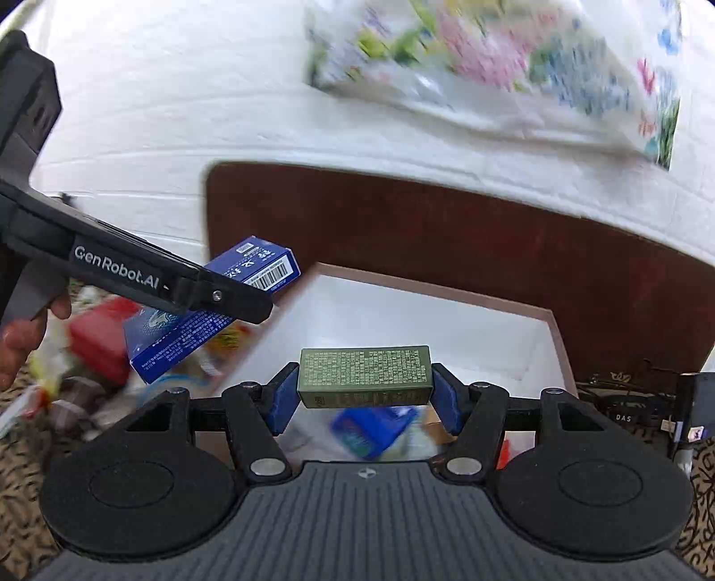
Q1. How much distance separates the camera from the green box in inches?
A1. Its depth is about 4.4 inches.

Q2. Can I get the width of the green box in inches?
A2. That'd be about 0.8 inches.

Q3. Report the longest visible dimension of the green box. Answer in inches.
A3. Around 1.8 inches, longest side.

